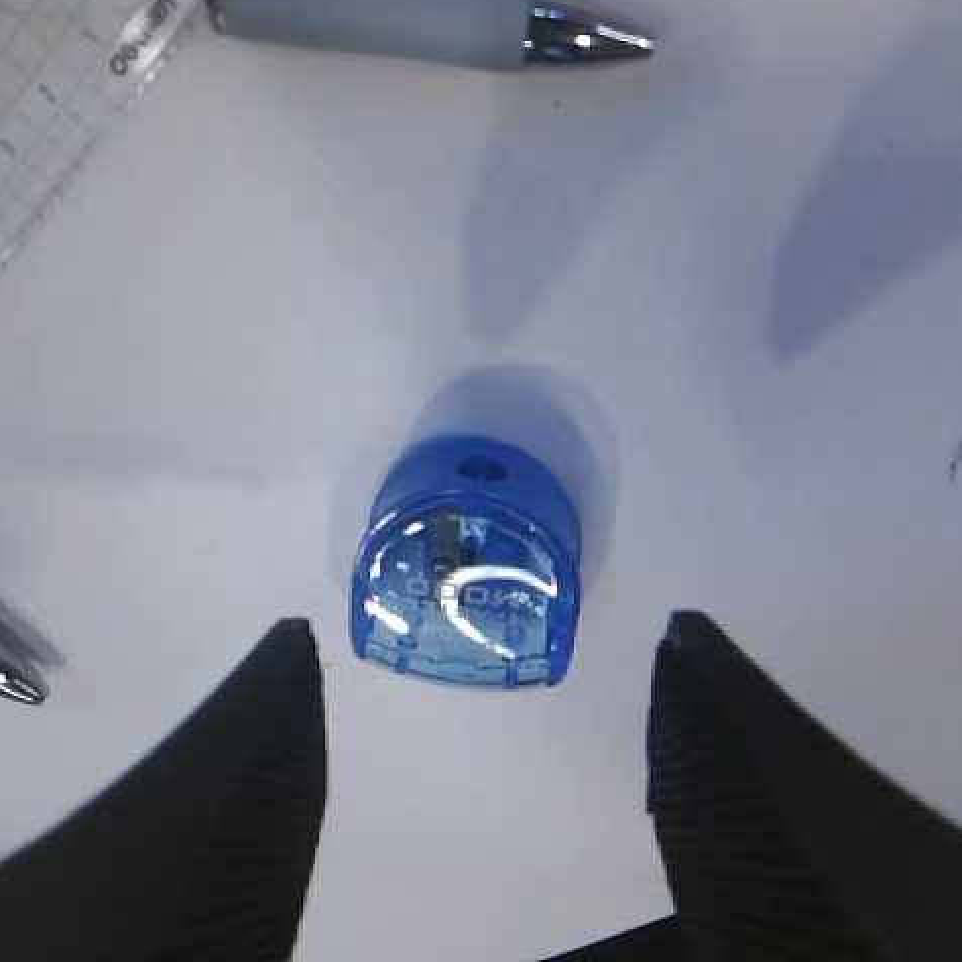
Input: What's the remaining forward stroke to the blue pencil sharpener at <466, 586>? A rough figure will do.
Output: The blue pencil sharpener at <466, 586> is 3 cm ahead.
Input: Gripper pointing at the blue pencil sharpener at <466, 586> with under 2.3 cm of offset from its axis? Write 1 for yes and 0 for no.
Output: 1
